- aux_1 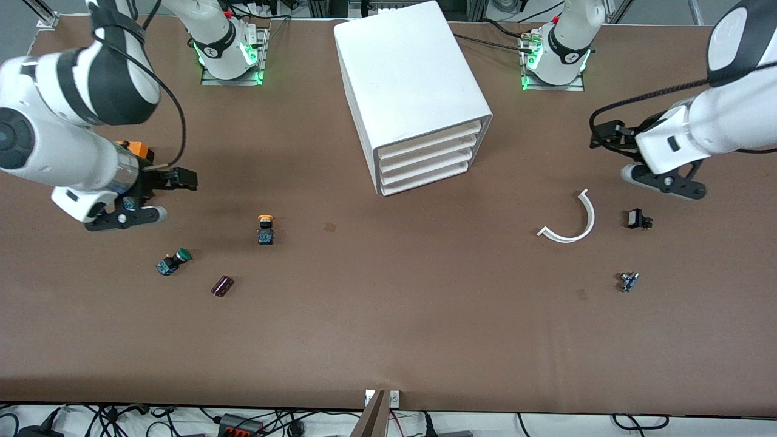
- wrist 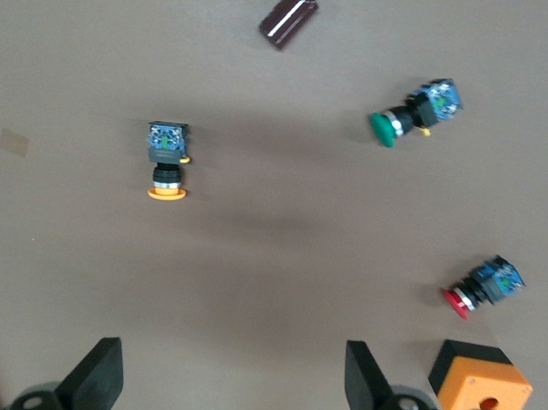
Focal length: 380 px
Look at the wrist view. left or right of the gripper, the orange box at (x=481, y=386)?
right
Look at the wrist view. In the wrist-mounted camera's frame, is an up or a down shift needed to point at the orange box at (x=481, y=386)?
down
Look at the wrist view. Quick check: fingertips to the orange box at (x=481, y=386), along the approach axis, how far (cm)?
24.4
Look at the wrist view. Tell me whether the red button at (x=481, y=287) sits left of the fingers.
no
